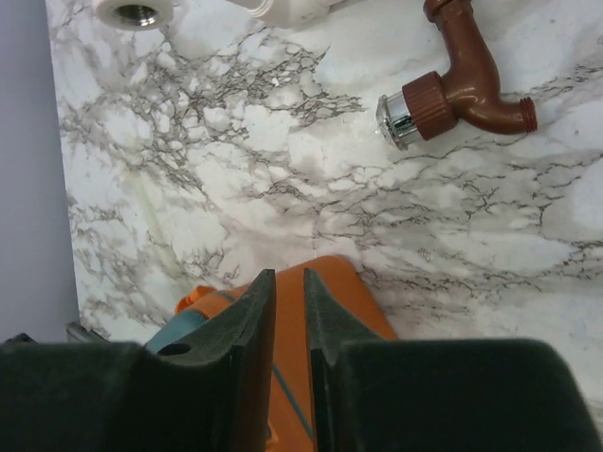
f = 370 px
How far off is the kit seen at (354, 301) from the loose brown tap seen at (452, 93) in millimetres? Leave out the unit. 155
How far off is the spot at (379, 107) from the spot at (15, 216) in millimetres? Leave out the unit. 656
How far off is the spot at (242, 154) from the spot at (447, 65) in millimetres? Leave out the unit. 198
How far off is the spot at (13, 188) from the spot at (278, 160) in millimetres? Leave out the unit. 531
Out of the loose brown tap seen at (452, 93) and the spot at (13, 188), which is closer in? loose brown tap seen at (452, 93)
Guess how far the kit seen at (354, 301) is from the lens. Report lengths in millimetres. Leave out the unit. 277
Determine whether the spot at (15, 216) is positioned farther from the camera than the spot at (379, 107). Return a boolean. True
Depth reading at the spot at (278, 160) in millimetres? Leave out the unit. 336
